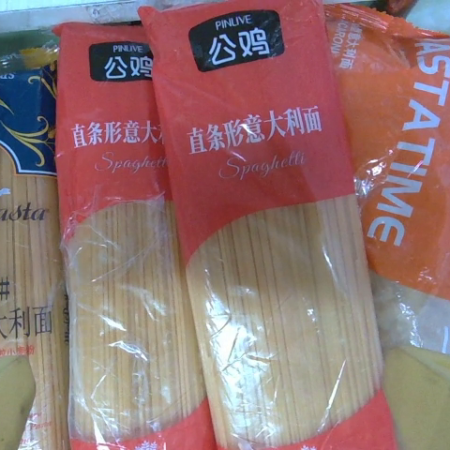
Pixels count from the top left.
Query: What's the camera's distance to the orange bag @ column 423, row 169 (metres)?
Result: 0.168 m
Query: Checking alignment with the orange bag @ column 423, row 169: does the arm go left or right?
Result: Right
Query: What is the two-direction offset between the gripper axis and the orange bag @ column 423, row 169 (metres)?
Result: Right: 0.102 m, then up: 0.025 m
